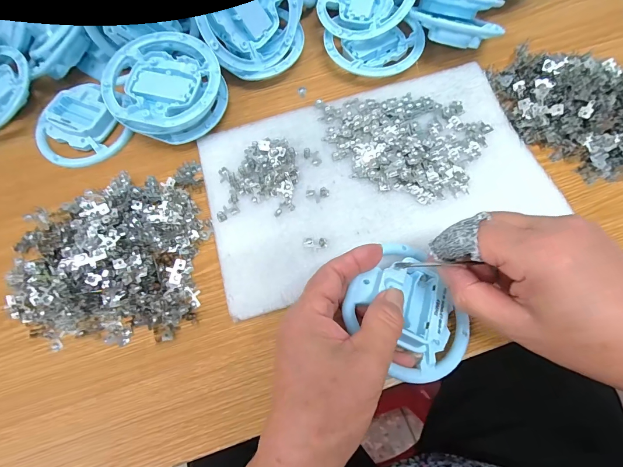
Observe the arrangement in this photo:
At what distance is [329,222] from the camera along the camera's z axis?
0.295 m

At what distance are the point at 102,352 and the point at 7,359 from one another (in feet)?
0.364

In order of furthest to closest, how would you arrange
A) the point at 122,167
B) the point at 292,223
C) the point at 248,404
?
the point at 122,167 → the point at 292,223 → the point at 248,404

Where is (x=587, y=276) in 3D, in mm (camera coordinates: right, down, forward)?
(139, 22, 166)

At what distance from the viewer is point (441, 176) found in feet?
1.000

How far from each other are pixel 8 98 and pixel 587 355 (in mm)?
534

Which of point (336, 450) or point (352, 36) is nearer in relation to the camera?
point (336, 450)

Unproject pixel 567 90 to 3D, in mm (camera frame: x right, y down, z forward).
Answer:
(250, -140, 321)

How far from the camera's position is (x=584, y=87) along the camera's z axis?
317 millimetres

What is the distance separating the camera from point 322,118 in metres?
0.335

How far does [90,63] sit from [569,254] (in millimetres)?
486

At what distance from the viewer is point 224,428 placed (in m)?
0.251

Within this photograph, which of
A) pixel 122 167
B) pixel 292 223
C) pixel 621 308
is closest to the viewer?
pixel 621 308

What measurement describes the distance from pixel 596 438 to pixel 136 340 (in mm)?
464

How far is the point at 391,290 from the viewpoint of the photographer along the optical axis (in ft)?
0.738

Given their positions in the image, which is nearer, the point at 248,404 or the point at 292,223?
the point at 248,404

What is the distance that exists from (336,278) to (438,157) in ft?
0.554

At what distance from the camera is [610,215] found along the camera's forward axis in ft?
0.984

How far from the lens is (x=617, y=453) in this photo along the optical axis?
332 millimetres

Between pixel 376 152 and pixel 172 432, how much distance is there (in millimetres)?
292

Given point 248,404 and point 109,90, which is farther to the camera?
point 109,90

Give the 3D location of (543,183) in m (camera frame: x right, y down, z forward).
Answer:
(0.212, -0.046, 0.301)

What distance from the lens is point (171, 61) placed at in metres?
0.321
